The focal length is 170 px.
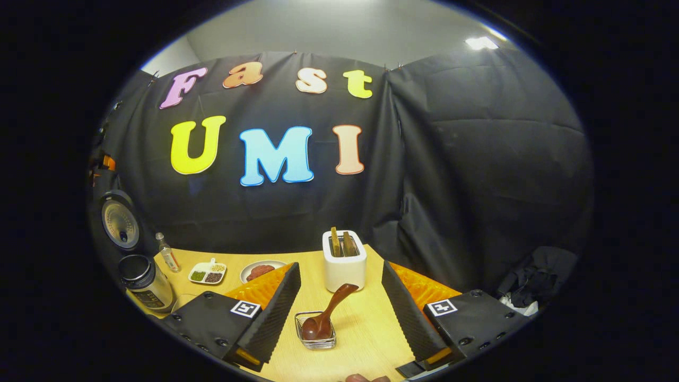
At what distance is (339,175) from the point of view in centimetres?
90.3

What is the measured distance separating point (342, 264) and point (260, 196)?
541 mm

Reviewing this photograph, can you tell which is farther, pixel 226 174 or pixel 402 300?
pixel 226 174

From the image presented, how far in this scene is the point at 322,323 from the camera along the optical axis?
0.871 feet

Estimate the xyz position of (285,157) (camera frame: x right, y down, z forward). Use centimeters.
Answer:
(-26.9, -19.8, 78.3)

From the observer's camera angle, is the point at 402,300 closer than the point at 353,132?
Yes

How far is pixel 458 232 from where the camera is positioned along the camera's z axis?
70.0 centimetres

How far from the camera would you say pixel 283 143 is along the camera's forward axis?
770mm

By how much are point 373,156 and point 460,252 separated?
2.537 feet

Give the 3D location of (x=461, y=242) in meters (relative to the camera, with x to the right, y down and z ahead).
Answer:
(0.603, 0.276, 0.675)

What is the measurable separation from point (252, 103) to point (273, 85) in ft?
0.565

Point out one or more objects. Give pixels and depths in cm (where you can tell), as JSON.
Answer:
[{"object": "table", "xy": [366, 339]}, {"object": "chopstick holder", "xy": [345, 273], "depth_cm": 43.8}, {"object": "small bottle", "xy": [168, 253]}, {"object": "rice cooker", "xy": [142, 280]}]

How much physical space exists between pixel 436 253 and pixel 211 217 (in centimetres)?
117.9

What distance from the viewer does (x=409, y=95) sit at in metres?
0.868

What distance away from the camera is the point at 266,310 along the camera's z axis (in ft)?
0.210

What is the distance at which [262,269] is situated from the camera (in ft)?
1.739

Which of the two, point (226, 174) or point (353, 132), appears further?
point (353, 132)

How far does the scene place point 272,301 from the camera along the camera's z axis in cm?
7.5
